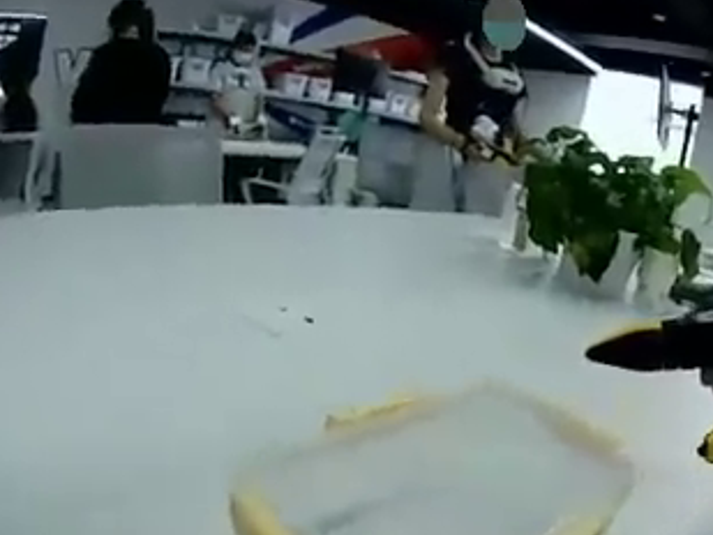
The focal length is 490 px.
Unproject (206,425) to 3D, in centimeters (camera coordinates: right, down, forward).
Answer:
(-10.4, 10.2, 30.6)

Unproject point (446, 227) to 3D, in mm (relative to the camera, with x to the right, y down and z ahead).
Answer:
(222, -102, 1210)

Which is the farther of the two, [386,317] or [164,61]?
[164,61]

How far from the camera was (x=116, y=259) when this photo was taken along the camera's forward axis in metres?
0.608

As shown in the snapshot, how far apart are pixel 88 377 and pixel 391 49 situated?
604.5 centimetres

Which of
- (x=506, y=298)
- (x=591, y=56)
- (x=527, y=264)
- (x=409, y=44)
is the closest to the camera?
(x=506, y=298)

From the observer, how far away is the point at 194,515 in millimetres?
227

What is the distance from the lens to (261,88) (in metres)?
4.165

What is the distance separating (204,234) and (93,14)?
4.758 metres

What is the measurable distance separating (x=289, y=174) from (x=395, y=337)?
307.3 centimetres

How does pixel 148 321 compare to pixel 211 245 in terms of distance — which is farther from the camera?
pixel 211 245

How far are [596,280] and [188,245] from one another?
674mm

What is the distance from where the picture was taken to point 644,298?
76.7 cm

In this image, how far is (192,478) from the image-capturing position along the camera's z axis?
25.5cm

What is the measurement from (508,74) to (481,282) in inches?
53.16

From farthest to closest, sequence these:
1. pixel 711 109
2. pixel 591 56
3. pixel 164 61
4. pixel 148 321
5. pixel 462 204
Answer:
pixel 591 56 > pixel 711 109 > pixel 164 61 > pixel 462 204 > pixel 148 321

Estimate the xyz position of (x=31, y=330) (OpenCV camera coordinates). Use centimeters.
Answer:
(-31.2, 4.7, 38.7)

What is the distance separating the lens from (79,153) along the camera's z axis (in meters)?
1.113

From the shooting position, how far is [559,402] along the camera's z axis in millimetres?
401

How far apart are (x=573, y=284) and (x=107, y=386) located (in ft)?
2.581

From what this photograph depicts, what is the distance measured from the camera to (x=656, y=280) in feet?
2.453

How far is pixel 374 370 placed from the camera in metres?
0.417

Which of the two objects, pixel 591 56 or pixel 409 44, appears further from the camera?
pixel 409 44
